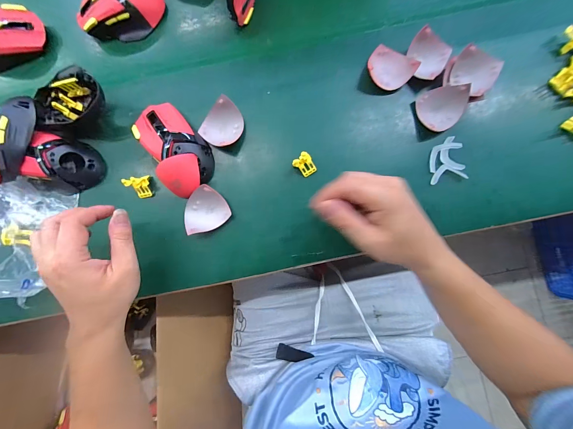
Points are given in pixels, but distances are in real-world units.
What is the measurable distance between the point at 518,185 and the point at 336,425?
0.387m

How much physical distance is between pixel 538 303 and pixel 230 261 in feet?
4.156

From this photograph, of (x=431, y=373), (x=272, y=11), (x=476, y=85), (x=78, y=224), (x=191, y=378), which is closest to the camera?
(x=78, y=224)

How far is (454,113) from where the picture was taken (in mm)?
335

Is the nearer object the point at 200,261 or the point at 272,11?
the point at 200,261

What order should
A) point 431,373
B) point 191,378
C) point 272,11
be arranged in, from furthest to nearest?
point 191,378 > point 431,373 > point 272,11

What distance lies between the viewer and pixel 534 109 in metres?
0.356

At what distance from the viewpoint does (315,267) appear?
0.517 m

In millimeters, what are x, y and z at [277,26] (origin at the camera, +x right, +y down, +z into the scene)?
(-14, -276, 369)

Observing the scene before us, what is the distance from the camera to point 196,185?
0.328m

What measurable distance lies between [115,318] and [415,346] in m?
0.446

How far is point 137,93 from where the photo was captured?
1.185 ft

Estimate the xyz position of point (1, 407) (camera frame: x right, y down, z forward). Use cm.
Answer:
(-56.8, 38.6, 50.3)

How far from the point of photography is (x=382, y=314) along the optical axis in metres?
0.456

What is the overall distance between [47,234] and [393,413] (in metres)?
0.438

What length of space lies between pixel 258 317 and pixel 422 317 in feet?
0.972

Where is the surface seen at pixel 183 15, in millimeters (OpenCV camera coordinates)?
(-155, -299, 378)

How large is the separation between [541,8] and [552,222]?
0.889 meters

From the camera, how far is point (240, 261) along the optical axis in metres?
0.341

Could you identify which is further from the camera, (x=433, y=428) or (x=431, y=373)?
(x=431, y=373)

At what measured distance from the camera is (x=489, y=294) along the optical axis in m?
0.277

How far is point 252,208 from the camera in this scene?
34.9 centimetres
